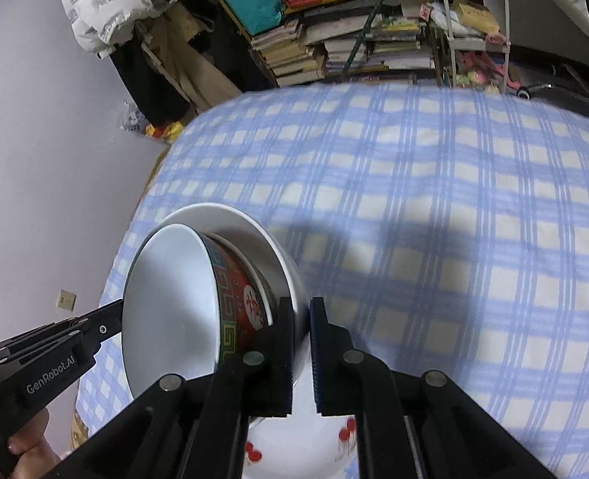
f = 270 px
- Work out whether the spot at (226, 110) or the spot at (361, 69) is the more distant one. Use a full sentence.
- Between the spot at (226, 110) and the spot at (361, 69), the object deeper in the scene is the spot at (361, 69).
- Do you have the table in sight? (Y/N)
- Y
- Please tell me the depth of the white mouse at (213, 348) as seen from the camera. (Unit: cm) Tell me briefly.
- No white mouse in view, so I can't say.
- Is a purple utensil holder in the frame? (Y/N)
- N
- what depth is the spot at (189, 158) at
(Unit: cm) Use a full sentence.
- Seen from the camera, the spot at (189, 158) lies at a depth of 46.8cm.
